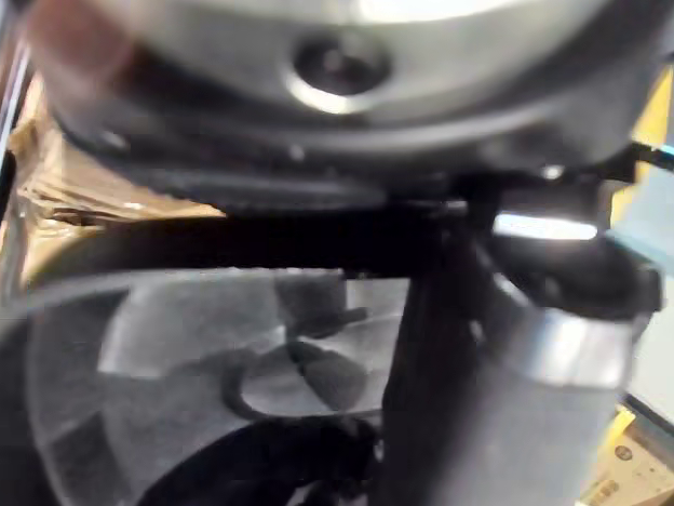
Question: Would you say the spot at (251, 35) or the spot at (82, 348) is farther from the camera?
Answer: The spot at (82, 348)

Question: Would you say the spot at (185, 294) or the spot at (483, 103) is farther from the camera?
Answer: The spot at (185, 294)

Question: Would you say the spot at (480, 340) or the spot at (274, 349) is farther from the camera?
Answer: The spot at (274, 349)

Question: Less than 2 cm from the camera: is that where the spot at (666, 43) is?
Answer: No

Question: Please give distance of the spot at (666, 43) from the spot at (274, 349). (in cm)
Answer: 10.0 cm

